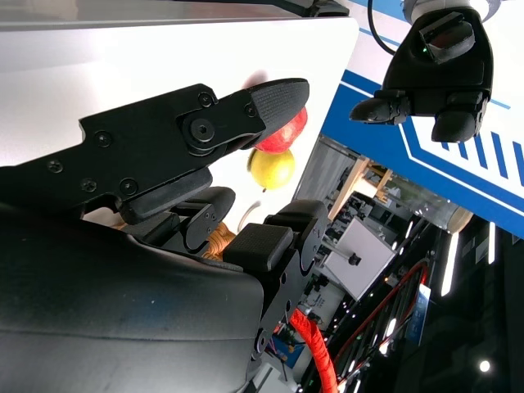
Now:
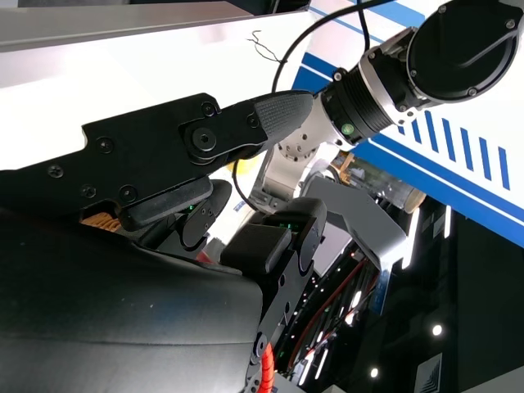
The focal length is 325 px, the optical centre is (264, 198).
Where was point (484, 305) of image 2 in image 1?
out of view
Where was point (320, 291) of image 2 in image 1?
[351, 317]
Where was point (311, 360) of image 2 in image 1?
[343, 391]
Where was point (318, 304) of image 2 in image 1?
[349, 331]
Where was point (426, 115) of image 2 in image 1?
[475, 129]
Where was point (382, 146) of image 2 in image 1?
[423, 161]
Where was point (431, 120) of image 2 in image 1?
[478, 134]
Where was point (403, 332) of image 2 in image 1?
[444, 366]
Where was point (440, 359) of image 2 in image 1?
out of view
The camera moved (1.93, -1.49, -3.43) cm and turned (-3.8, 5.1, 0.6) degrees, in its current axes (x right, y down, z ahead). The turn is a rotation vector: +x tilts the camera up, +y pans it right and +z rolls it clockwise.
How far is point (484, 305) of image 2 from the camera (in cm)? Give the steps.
Match in image 1: out of view, so can't triangulate
Depth ≈ 310.5 cm
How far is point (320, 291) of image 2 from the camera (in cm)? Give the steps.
Match in image 1: (351, 317)
Lens distortion: small
With the camera's turn undone = (351, 317) rotated by (3.8, -5.1, -0.6) degrees = (320, 290)
Shift in y = 290 - 291 = -1 px, too small to triangulate
Depth ≈ 505.8 cm
